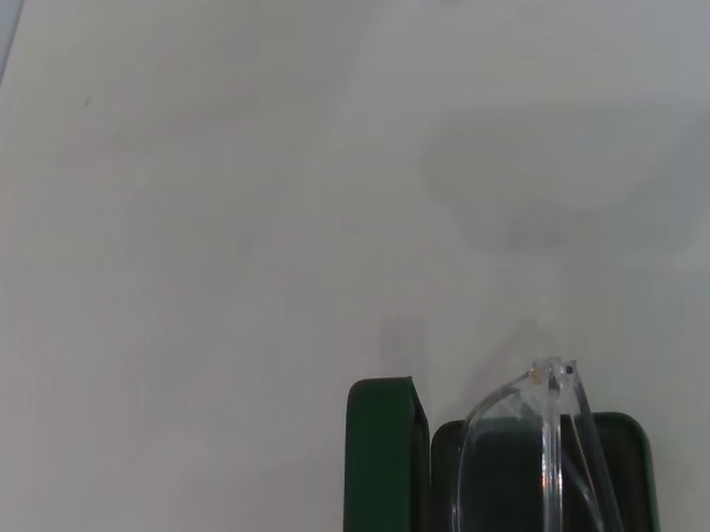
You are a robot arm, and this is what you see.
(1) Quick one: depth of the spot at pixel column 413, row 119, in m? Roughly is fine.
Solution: 0.31 meters
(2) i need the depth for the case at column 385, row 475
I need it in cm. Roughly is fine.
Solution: 19 centimeters
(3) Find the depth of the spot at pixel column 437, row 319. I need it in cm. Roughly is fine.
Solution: 28 centimeters
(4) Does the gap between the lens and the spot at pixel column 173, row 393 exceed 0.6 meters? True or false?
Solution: False
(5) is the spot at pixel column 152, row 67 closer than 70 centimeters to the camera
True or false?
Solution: True
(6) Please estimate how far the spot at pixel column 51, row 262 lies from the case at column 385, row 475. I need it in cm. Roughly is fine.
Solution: 25 centimeters
